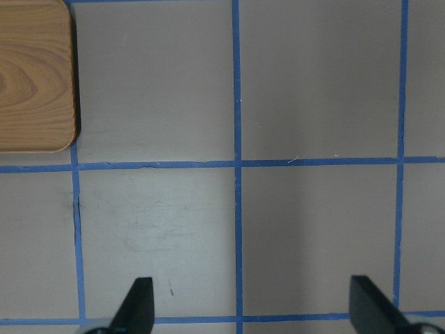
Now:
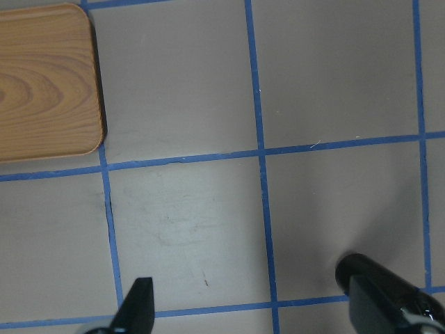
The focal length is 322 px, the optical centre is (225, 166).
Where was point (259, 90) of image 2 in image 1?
[239, 100]
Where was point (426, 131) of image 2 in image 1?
[405, 155]
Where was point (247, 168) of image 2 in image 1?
[222, 179]
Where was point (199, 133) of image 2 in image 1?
[176, 139]
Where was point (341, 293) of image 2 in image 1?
[307, 312]
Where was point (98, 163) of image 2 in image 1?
[69, 162]
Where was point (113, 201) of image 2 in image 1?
[82, 202]
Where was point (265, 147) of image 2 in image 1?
[242, 158]
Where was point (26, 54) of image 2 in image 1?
[2, 43]
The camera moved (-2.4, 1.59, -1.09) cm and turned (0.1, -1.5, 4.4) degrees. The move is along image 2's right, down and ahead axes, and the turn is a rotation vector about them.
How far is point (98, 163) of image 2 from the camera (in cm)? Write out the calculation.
In image 1: (69, 162)
Lens distortion: small
With the camera's turn undone = (69, 162) rotated by (-0.1, 1.5, -4.4) degrees = (79, 174)
Parallax in x = 79 - 98 = -19 px
Pixels from centre = 79 - 225 = -146 px
Depth = (focal length * move right - pixels from centre * move ahead) / parallax = (322 * (-2.4) - (-146) * (-1.09)) / (-19) = (-772.8 - 159.14) / (-19) = -931.94 / (-19) = 49.0 cm
